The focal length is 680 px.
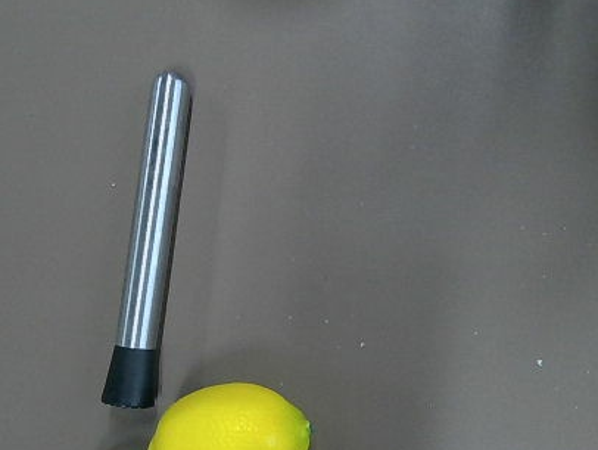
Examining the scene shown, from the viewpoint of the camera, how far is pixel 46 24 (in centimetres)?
46.5

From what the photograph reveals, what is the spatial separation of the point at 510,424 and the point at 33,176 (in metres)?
0.338

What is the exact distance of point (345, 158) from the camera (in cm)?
41.3

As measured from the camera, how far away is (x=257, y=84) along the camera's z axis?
429 millimetres

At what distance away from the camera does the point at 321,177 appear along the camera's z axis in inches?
16.32

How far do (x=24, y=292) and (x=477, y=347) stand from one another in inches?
11.48

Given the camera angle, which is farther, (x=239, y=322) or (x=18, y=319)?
(x=18, y=319)

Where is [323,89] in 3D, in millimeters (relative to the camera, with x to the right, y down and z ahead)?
(15, -83, 420)

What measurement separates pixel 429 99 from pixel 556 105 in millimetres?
70

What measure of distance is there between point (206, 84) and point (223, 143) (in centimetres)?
4.0

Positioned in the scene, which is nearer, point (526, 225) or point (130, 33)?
point (526, 225)

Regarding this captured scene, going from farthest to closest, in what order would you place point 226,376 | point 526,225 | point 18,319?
1. point 18,319
2. point 226,376
3. point 526,225

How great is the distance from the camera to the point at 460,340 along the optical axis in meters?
0.388

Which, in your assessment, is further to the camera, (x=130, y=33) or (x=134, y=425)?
(x=130, y=33)

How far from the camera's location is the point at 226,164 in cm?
42.8

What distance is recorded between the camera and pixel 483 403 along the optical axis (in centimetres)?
38.1

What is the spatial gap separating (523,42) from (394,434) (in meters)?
0.236

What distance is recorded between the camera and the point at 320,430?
0.398m

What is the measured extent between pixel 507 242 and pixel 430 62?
0.114m

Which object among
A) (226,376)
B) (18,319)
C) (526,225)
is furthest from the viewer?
(18,319)

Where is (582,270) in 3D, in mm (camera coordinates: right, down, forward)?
(155, 25, 379)

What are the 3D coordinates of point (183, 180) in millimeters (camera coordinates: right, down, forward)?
(-74, -28, 432)

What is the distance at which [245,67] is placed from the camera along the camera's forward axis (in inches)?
17.01
